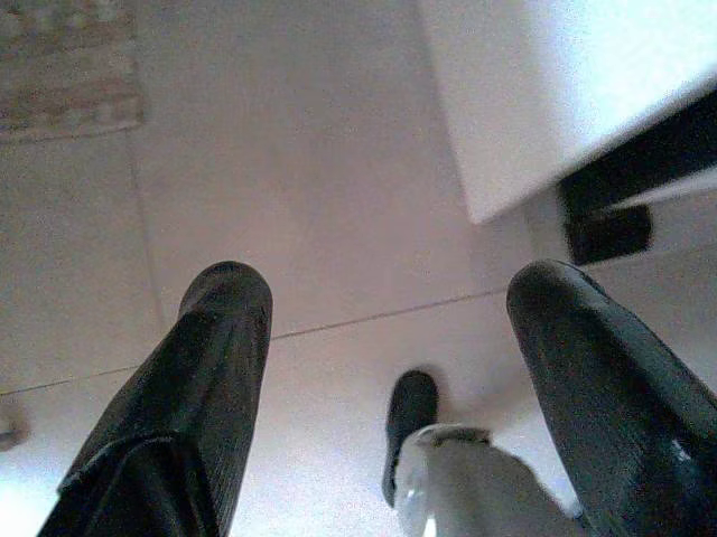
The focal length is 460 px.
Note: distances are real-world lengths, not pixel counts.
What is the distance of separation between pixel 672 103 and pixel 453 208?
40.1 cm

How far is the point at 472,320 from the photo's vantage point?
65.2 cm

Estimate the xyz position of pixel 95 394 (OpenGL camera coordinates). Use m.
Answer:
(-0.380, -0.185, -0.643)

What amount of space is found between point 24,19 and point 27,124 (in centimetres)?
16.4

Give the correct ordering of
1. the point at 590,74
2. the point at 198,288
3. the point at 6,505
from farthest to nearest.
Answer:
the point at 6,505 → the point at 590,74 → the point at 198,288

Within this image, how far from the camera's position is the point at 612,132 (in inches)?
11.81

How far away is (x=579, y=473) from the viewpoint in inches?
2.90

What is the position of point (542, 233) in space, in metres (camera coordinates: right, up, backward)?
(0.264, 0.047, -0.662)

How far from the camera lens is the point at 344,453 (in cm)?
64.2

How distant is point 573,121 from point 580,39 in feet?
0.18

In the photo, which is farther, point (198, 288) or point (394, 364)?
point (394, 364)

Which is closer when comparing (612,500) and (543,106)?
(612,500)

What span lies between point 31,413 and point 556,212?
0.81 metres

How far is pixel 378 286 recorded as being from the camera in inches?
25.77

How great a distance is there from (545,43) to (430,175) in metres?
0.31

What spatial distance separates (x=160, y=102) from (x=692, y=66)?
0.67 m

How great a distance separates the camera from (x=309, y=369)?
2.127ft

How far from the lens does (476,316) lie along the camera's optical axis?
652 millimetres

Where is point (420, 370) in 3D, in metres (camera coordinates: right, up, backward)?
(0.084, -0.151, -0.648)

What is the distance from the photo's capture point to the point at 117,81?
2.235 feet

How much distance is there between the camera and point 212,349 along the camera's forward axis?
6.9 cm

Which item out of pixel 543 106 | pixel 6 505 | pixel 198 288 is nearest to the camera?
pixel 198 288
